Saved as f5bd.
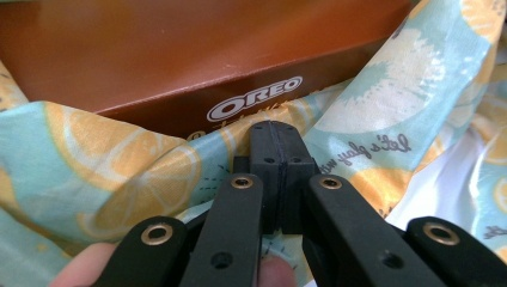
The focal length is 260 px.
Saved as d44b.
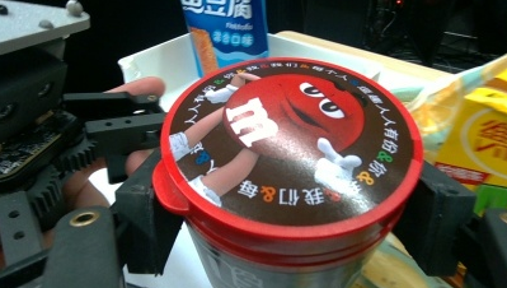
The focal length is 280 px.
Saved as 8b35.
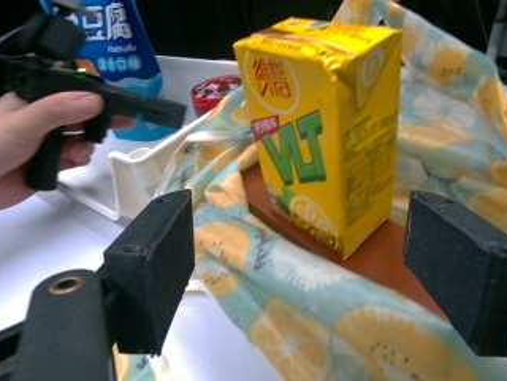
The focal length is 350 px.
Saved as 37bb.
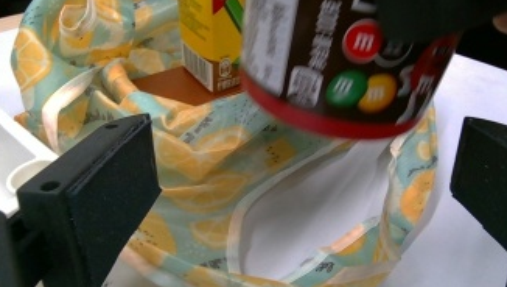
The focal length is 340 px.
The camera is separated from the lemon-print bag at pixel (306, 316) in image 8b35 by 14.1 cm.
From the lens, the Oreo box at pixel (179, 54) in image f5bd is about 12.3 cm away.
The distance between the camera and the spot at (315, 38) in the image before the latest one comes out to 13.5 cm.
